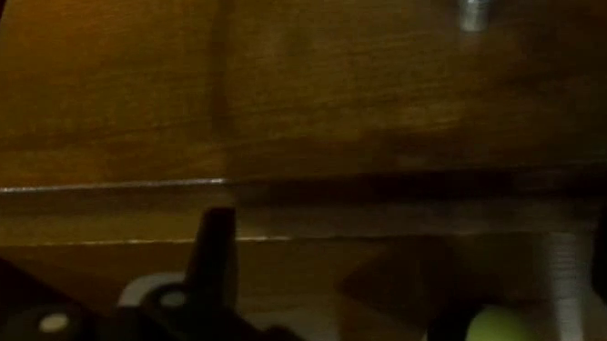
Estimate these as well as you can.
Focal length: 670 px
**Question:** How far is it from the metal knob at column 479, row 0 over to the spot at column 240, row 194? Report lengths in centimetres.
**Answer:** They're about 9.7 centimeters apart.

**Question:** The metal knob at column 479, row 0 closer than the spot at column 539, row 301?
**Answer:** Yep

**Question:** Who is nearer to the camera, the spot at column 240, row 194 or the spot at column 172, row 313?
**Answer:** Pretty sure it's the spot at column 172, row 313.

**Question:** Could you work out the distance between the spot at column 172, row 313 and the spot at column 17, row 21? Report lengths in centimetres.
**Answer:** Close to 18.4 centimeters.

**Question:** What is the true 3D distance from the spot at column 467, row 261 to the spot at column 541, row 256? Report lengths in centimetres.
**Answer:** They're about 2.4 centimeters apart.

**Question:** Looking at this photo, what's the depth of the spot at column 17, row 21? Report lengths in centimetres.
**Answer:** Estimated at 25.2 centimeters.

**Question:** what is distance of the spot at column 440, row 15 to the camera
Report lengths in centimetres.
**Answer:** Around 22.6 centimeters.

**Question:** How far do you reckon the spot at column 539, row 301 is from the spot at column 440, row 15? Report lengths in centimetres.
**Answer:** ~11.9 centimeters

